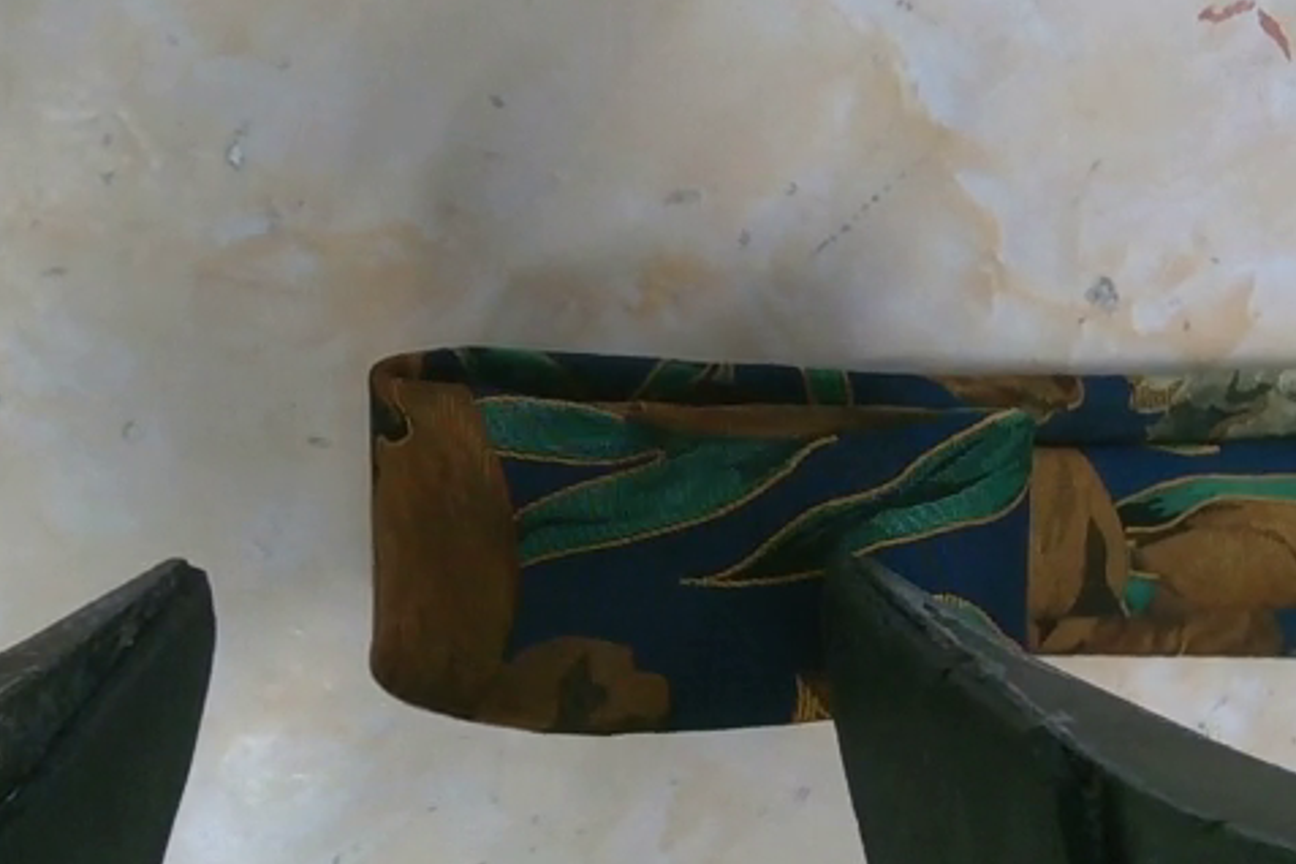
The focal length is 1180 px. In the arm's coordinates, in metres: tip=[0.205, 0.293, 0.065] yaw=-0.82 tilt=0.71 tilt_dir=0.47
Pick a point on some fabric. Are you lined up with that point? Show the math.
Fabric: at (1237, 514)
Going straight down, the gripper lands at: (515, 582)
Error right in the image ~ 0.149 m
Error up in the image ~ -0.010 m (as if seen from straight overhead; perspective puts the point's pixel above the landing spot)
Image right, in the arm's axes = (cos(yaw), sin(yaw)) = (cos(-0.82), sin(-0.82)) = (0.682, -0.731)
Image up, in the arm's axes = (-sin(yaw), cos(yaw)) = (0.731, 0.682)
Move = error right * image right + error up * image up = 0.149 * (0.682, -0.731) + (-0.010) * (0.731, 0.682) = (0.094, -0.116) m
New position = tip + move = (0.205, 0.293) + (0.094, -0.116) = (0.299, 0.177) m
Length of the move = sqrt(0.094**2 + (-0.116)**2) = 0.149 m
Lined up (within 0.02 m)? 0.149 >= 0.02, so no
